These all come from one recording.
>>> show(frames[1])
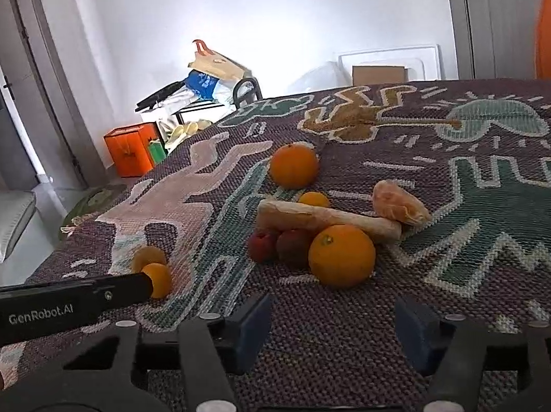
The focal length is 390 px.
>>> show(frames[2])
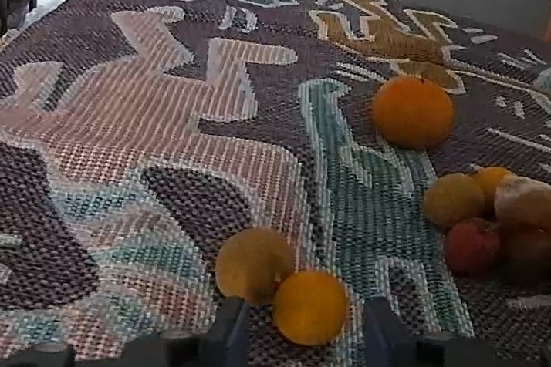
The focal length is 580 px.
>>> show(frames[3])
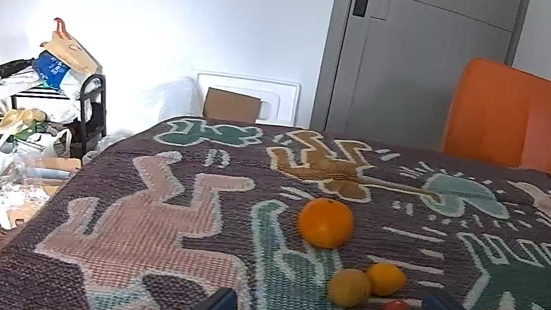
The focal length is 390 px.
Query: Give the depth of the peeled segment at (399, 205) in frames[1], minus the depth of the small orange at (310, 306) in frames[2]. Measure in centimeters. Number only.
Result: 5.6
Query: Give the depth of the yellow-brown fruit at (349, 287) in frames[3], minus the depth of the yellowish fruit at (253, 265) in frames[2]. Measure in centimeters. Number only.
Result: 5.9
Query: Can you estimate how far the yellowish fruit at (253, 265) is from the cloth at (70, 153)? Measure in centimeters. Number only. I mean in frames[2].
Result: 10.6
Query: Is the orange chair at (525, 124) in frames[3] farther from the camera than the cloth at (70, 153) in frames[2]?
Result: yep
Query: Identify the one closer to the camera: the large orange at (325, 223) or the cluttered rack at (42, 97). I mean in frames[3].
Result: large orange
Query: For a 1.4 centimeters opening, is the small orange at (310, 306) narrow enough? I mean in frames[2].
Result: nope
